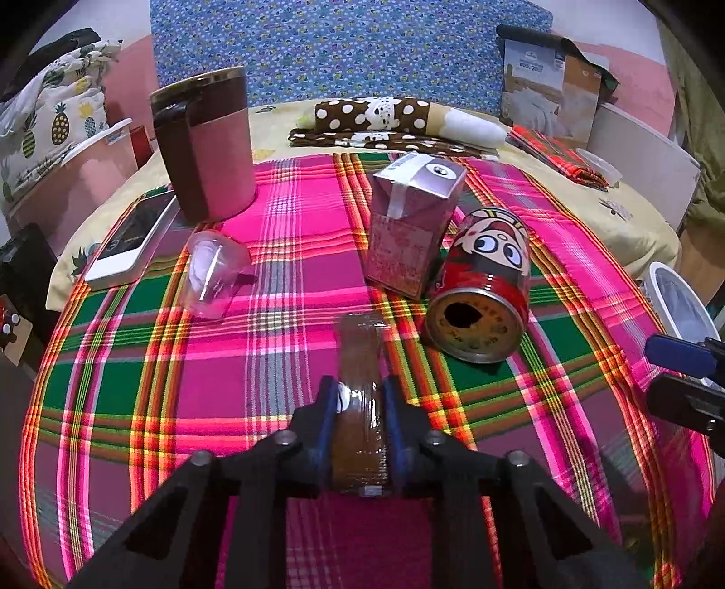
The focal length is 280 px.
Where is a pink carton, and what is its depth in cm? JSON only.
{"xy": [409, 227], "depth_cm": 12.8}
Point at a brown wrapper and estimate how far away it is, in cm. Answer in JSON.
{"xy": [359, 363], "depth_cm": 12.3}
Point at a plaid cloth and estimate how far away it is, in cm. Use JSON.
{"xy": [136, 385], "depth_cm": 11.9}
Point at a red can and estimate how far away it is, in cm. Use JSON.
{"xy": [480, 290], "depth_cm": 10.7}
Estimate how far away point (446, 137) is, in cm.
53.1
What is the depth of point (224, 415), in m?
0.116
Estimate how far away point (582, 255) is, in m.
0.209
